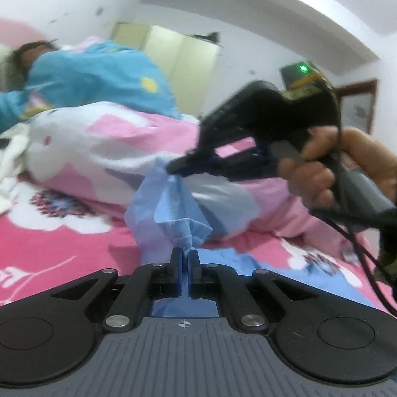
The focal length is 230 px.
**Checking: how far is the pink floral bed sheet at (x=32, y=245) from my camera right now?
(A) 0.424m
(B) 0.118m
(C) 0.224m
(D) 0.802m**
C

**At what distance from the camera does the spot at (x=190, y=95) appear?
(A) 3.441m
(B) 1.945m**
B

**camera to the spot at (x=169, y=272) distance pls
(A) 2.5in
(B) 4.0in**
B

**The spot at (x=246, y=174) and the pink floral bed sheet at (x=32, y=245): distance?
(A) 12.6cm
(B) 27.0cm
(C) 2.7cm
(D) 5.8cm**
B

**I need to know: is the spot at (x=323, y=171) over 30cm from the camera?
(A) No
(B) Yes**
A

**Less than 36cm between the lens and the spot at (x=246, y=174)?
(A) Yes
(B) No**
A

